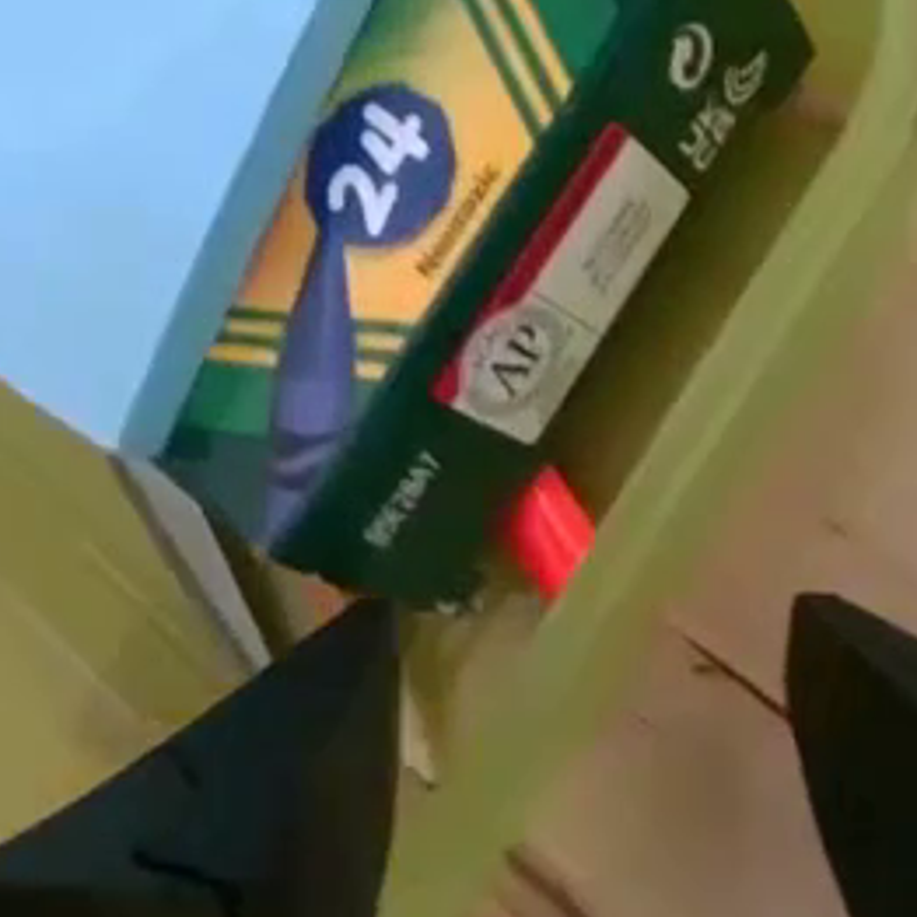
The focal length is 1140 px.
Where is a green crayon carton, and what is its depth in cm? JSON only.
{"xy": [579, 47], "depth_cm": 9.9}
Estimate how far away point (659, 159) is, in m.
0.11
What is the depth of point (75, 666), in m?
0.17
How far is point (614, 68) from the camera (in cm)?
9.9
